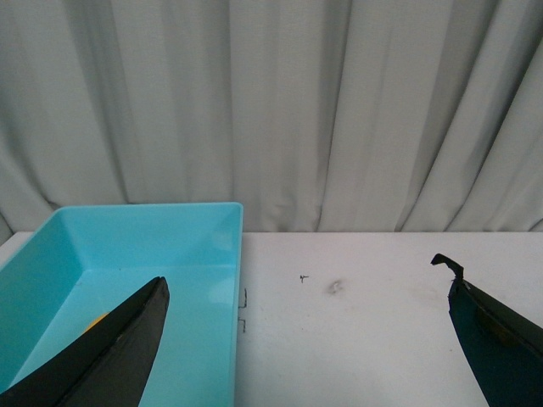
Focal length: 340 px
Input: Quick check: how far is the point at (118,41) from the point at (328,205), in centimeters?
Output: 35.1
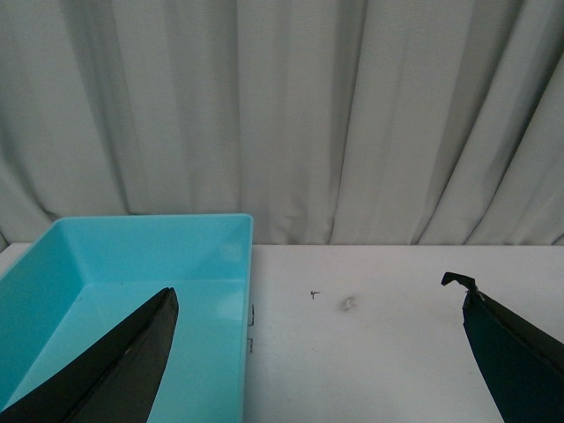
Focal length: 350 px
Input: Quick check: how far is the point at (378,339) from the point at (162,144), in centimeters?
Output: 35.1
